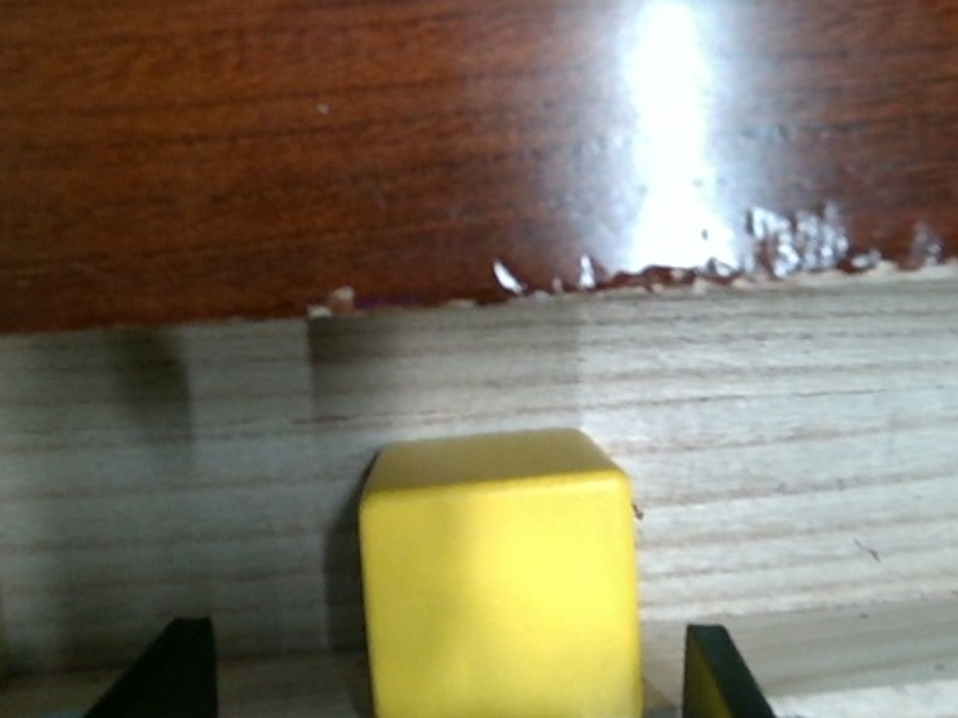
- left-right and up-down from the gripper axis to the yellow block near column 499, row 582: Right: 0.9 cm, up: 1.9 cm
